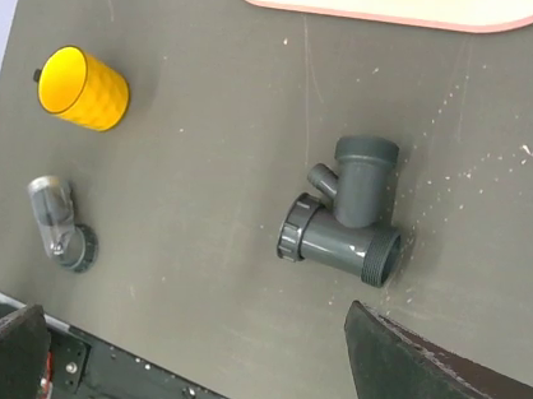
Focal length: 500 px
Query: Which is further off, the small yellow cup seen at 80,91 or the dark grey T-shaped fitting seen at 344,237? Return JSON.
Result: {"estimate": "small yellow cup"}
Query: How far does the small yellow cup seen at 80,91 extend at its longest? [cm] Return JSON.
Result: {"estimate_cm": 11.8}
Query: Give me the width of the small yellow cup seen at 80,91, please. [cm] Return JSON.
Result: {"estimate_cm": 8.2}
